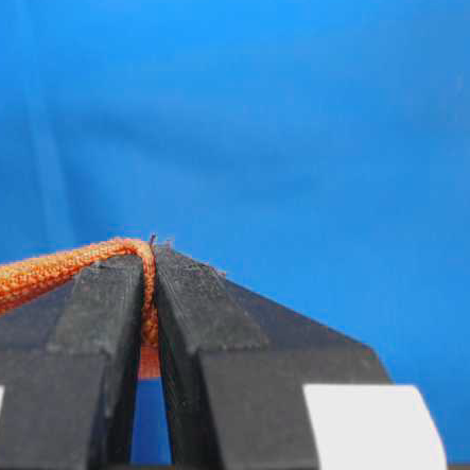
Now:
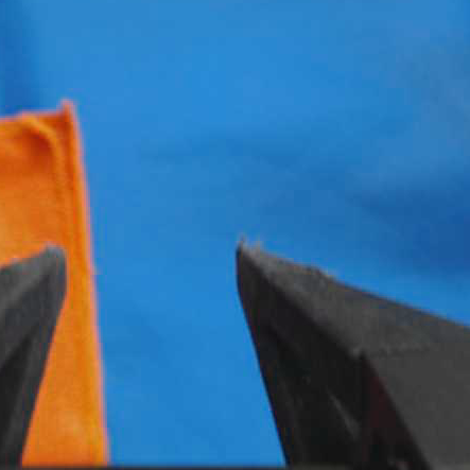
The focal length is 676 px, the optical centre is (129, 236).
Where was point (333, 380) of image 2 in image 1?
on the gripper
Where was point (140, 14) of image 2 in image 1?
[212, 239]
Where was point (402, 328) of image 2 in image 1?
on the gripper
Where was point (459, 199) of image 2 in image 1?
out of view
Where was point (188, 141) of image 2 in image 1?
hidden
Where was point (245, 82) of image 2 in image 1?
[340, 309]
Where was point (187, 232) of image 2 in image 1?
out of view
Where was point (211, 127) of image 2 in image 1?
hidden
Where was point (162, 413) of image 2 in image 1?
out of view
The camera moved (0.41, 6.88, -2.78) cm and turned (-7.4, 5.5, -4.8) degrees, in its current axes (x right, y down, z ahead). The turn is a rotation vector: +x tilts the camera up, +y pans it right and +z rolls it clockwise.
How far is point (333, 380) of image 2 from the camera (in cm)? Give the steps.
Match in image 1: it moves with the camera, so can't triangulate
Depth by eye: about 9.4 cm
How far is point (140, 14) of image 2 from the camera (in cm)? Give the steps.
Match in image 1: (212, 239)
Lens distortion: small
With the camera's turn undone = (212, 239) rotated by (7.4, -5.5, 4.8) degrees = (150, 156)
Parallax in y = 156 - 14 = 142 px
Pixels from centre = 156 - 236 = -80 px
Depth = (focal length * move down - pixels from centre * move ahead) / parallax = (676 * 6.88 - (-80) * (-2.78)) / 142 = (4650.88 - 222.4) / 142 = 4428.48 / 142 = 31.2 cm
